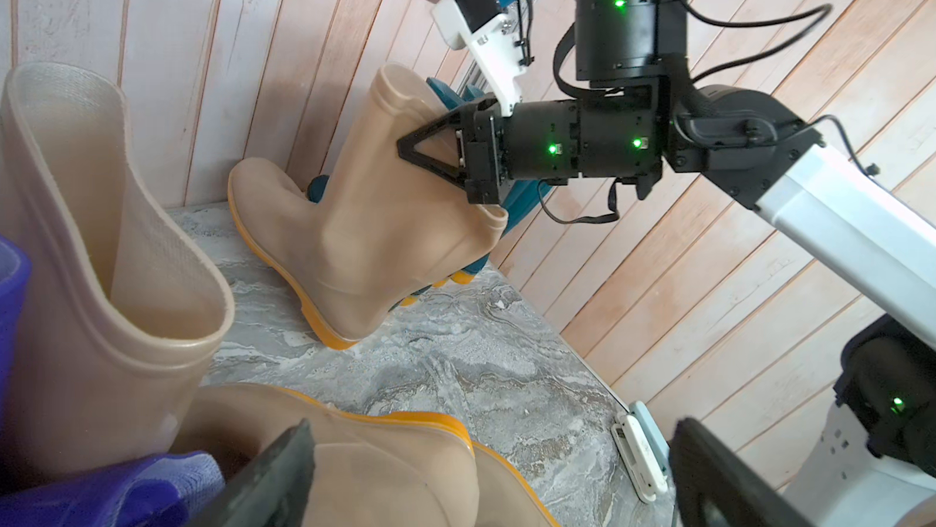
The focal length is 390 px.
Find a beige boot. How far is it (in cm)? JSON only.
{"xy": [124, 321], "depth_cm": 12.9}
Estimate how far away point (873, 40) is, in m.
0.55
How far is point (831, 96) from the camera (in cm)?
57.7
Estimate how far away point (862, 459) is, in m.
0.32
